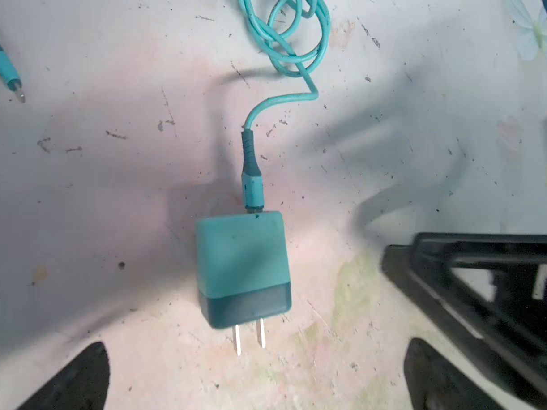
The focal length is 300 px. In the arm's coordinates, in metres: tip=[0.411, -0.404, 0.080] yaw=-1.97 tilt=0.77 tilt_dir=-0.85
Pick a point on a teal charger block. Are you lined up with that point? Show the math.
Teal charger block: pixel (243, 265)
Spot straight below the gripper: (215, 325)
Error right in the image ≈ 0.012 m
Error up in the image ≈ 0.023 m
Image right, in the arm's axes = (cos(yaw), sin(yaw)) = (cos(-1.97), sin(-1.97)) = (-0.389, -0.921)
Image up, in the arm's axes = (-sin(yaw), cos(yaw)) = (0.921, -0.389)
Move = error right × image right + error up × image up = 0.012 × (-0.389, -0.921) + 0.023 × (0.921, -0.389) = (0.017, -0.020) m
New position = tip + move = (0.411, -0.404) + (0.017, -0.020) = (0.428, -0.424) m
Distance to move = √(0.017² + (-0.020)²) = 0.026 m
Lined up (within 0.02 m)? 0.026 ≥ 0.02, so no
